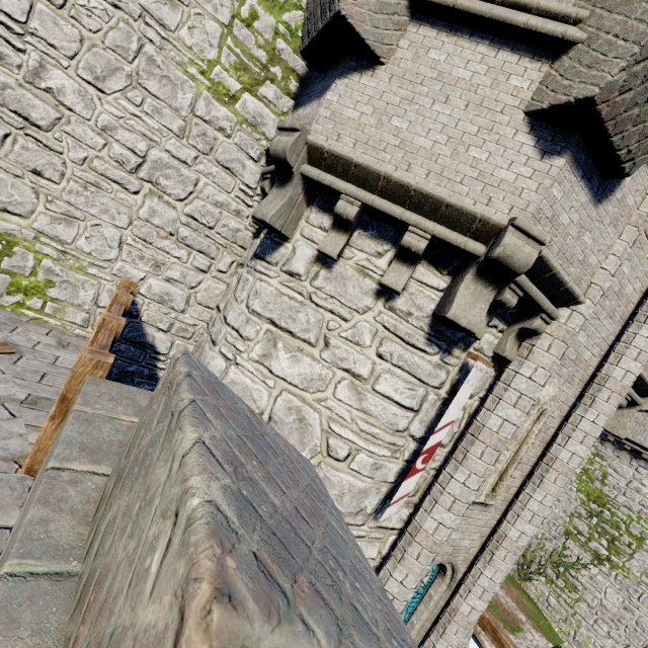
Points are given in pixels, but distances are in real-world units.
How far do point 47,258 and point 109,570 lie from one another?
18.8 ft

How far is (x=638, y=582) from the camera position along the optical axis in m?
20.5

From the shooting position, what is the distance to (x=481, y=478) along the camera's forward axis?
202 inches

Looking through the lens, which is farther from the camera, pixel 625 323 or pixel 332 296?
pixel 625 323

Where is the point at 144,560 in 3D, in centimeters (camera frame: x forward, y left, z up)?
(91, 51, -67)

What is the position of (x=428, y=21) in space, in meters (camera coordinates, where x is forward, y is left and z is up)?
(4.28, -1.38, 3.99)

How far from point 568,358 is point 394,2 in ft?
21.1

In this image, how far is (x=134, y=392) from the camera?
293 cm

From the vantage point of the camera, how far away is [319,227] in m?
5.01

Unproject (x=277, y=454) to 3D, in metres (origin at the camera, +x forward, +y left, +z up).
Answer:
(1.74, 0.25, -0.70)

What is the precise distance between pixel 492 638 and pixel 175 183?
11.9 m

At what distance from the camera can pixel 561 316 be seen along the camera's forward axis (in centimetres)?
494

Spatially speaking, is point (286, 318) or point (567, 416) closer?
point (286, 318)

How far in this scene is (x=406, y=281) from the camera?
4500 mm

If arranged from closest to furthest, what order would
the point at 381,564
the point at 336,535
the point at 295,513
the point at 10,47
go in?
the point at 295,513 → the point at 336,535 → the point at 10,47 → the point at 381,564

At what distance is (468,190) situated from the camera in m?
4.05

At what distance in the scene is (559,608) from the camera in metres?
22.7

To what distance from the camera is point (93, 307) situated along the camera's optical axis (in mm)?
5598

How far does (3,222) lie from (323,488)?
601cm

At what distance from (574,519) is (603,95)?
30.8 m

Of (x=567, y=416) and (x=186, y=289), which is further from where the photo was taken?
(x=567, y=416)

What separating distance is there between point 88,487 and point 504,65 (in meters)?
5.89

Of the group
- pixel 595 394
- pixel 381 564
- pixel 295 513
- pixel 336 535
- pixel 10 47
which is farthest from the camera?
pixel 595 394
